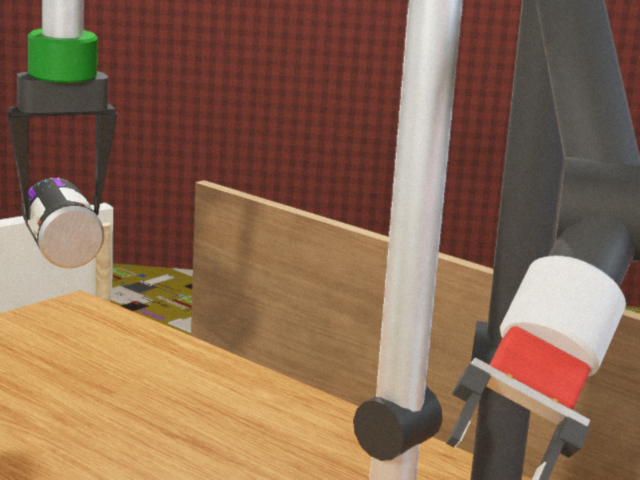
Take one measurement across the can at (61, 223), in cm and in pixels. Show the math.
Actual span ≈ 7.1 cm
Edge pixels: (35, 241), (89, 205)
Span in the image = √((89 - 35)² + (241 - 205)²) = 65 px
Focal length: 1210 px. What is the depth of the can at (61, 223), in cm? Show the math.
Distance = focal length × actual span / span in the image = 1210 × 7.1 / 65 = 132.2 cm
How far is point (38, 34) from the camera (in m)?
1.308
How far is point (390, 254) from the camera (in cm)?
106.9
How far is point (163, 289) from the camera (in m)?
4.114
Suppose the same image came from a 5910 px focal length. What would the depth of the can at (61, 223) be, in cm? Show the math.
Distance = focal length × actual span / span in the image = 5910 × 7.1 / 65 = 645.6 cm
